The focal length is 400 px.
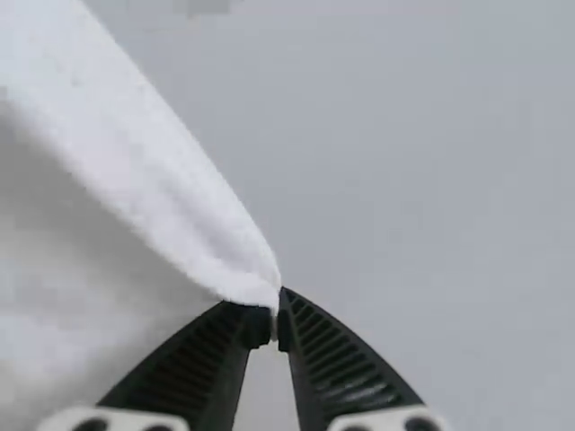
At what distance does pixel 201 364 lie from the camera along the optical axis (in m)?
0.091

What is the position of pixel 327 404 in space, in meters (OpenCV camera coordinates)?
(0.006, 0.038, 0.081)

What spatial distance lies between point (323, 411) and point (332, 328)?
0.027 meters

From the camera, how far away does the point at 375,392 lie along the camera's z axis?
84mm

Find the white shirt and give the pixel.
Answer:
(136, 206)

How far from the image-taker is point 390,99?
22.6 centimetres

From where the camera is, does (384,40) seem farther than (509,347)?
No

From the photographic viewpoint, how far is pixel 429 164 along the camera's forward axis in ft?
0.769

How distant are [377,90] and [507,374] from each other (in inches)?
7.97

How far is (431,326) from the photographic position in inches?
10.02

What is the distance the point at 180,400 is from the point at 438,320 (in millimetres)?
208

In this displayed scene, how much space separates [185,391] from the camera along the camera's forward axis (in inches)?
3.29

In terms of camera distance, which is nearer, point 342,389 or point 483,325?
point 342,389

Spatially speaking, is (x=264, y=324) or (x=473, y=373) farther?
(x=473, y=373)

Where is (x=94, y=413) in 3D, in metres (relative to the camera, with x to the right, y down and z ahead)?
(-0.035, 0.034, 0.070)

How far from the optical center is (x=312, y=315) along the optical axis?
0.110 m

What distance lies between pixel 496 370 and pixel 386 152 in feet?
0.533

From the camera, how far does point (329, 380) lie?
0.286 feet
